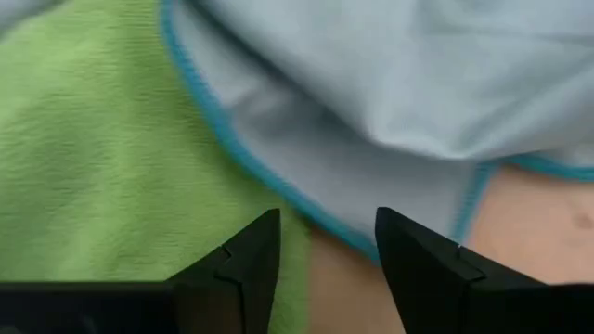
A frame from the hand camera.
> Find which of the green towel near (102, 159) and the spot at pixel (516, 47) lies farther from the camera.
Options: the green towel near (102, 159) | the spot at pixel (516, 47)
the spot at pixel (516, 47)
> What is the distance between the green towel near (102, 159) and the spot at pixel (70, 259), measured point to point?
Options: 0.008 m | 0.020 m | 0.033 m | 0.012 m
0.033 m
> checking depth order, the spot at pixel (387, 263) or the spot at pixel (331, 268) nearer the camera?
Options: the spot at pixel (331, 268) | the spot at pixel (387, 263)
the spot at pixel (387, 263)
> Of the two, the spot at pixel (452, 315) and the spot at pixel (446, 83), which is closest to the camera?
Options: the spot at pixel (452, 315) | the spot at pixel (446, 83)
the spot at pixel (452, 315)
